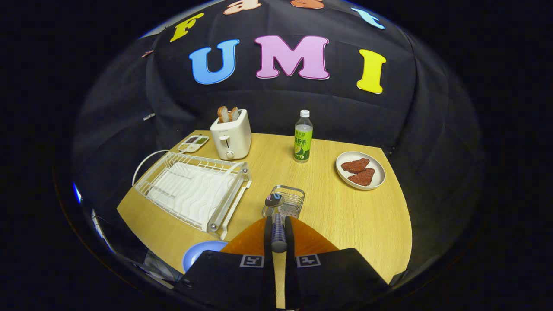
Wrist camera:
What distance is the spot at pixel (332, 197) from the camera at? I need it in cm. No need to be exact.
38 cm.
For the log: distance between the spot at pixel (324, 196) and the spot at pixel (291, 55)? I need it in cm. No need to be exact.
66 cm.
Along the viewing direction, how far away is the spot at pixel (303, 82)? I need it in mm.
546 mm.
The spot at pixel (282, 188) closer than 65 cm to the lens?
Yes.
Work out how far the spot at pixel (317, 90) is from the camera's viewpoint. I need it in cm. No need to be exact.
57 cm.
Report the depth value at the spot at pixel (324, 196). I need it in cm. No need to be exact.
38 cm.
